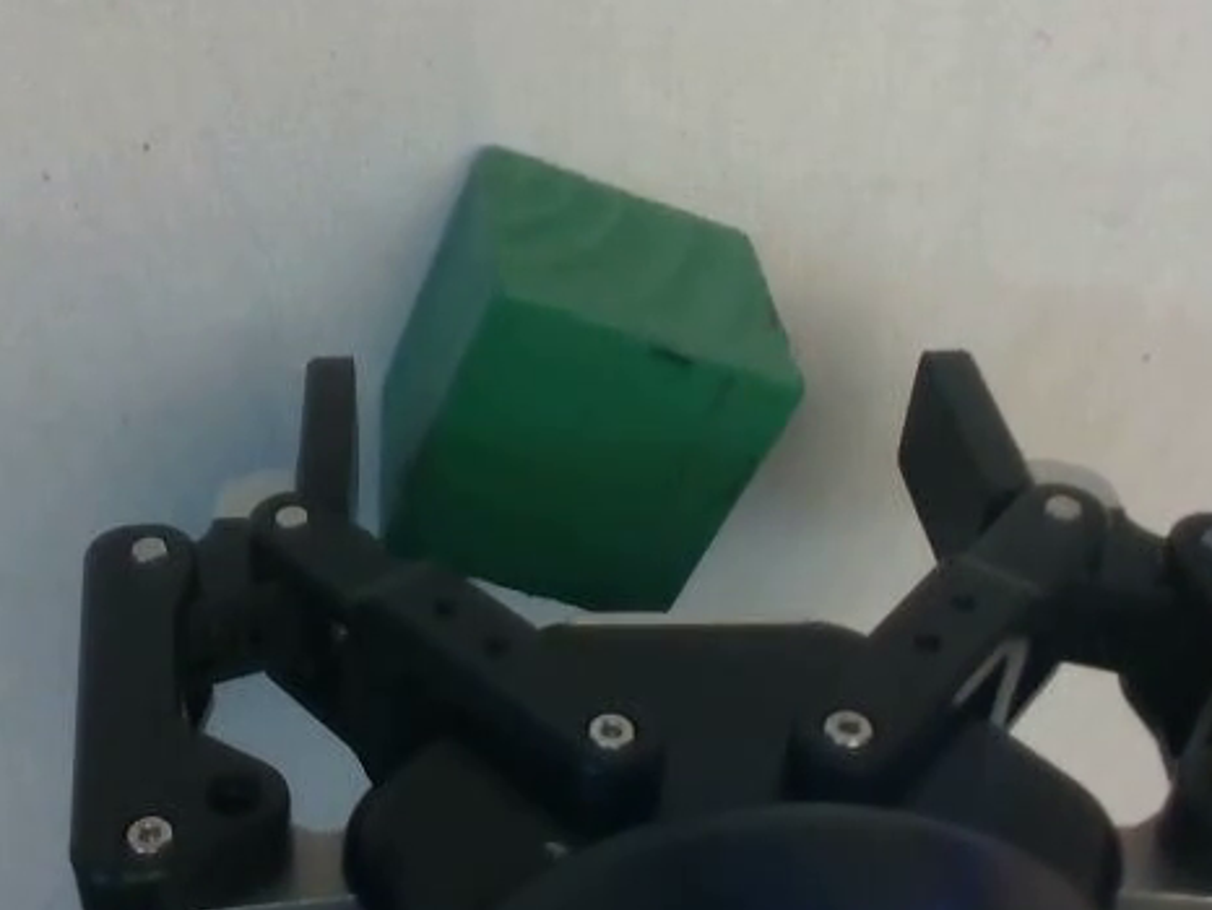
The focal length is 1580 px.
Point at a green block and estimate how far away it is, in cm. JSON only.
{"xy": [594, 378], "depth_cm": 22.2}
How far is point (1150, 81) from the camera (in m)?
0.248
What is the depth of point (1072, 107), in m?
0.251
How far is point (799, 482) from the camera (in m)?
0.298
